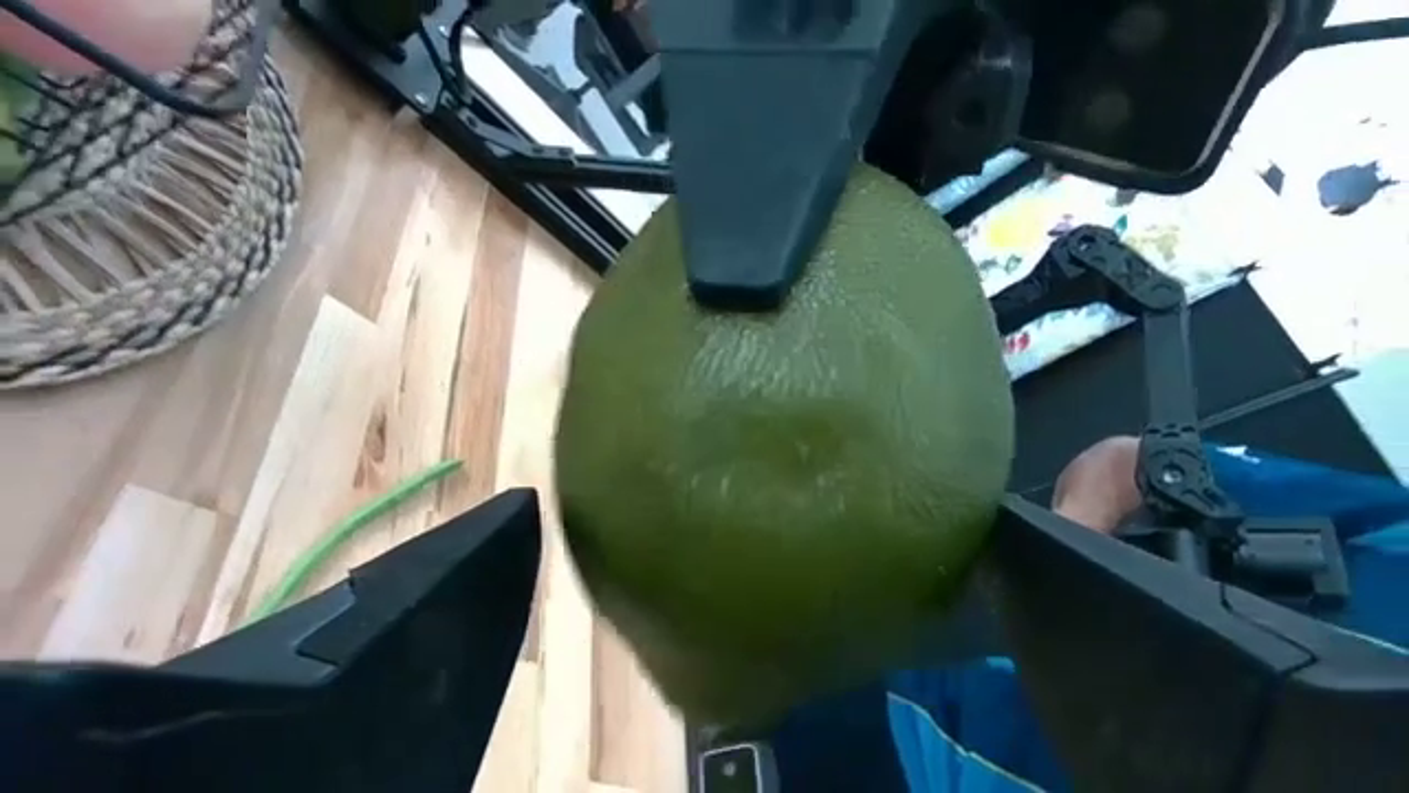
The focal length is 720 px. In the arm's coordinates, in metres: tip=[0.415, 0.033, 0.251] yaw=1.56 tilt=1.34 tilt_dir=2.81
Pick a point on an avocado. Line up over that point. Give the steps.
Avocado: at (782, 465)
Spot straight below the gripper: (774, 526)
Offset right in the image: about -0.023 m
Offset up in the image: about -0.013 m (measured in the arm's xy plane; from this camera angle, the point appears above the landing spot)
Image right, in the arm's axes = (cos(yaw), sin(yaw)) = (cos(1.56), sin(1.56)) = (0.011, 1.000)
Image up, in the arm's axes = (-sin(yaw), cos(yaw)) = (-1.000, 0.011)
Move = offset right * image right + offset up * image up = -0.023 * (0.011, 1.000) + (-0.013) * (-1.000, 0.011) = (0.013, -0.023) m
Target = tip + move = (0.415, 0.033) + (0.013, -0.023) = (0.428, 0.010) m
Distance to move = sqrt(0.013^2 + (-0.023)^2) = 0.026 m
Already lined up (within 0.02 m)? 0.026 >= 0.02, so no
